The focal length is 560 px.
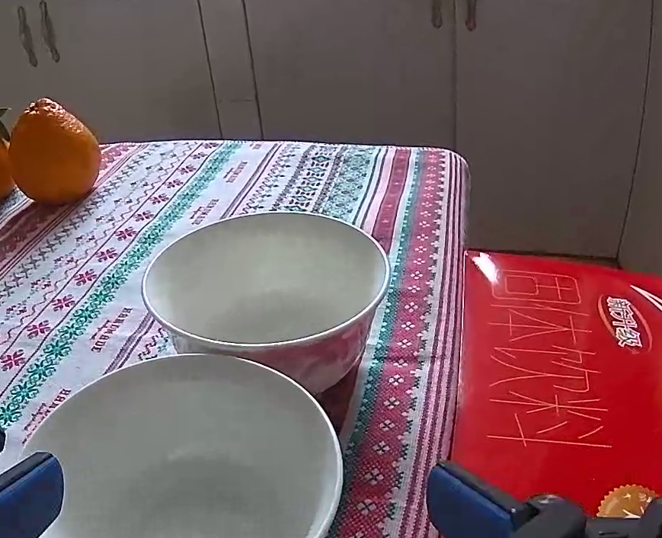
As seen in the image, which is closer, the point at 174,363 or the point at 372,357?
the point at 174,363

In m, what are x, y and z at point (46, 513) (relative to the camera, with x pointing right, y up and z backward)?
(-0.064, -0.055, -0.109)

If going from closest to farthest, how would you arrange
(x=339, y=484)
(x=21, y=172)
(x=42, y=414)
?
(x=339, y=484)
(x=42, y=414)
(x=21, y=172)

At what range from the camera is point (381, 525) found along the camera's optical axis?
197mm

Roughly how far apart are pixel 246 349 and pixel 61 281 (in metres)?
0.212

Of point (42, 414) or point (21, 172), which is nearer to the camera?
point (42, 414)

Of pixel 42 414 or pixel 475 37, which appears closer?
pixel 42 414

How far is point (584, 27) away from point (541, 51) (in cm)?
9.9

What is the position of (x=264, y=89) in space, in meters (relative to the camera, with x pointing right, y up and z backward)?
(-0.120, 0.351, -1.064)

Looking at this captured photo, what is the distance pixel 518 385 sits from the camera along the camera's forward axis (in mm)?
273

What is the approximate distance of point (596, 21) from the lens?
0.882m

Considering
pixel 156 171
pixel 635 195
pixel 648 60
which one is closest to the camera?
pixel 156 171

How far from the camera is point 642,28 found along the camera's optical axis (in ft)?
2.838

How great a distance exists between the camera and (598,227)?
3.628ft

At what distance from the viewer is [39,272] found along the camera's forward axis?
365 mm

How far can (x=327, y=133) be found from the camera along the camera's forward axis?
1.099 m

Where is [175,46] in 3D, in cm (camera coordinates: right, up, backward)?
(-29.0, 44.6, -103.1)

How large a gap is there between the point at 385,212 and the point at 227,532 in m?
0.258

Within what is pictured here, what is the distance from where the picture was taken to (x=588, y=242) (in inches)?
44.55

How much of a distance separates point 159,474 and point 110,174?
0.366 m

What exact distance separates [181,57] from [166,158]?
0.632m

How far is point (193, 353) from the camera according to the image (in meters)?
0.207

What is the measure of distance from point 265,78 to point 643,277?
0.864m
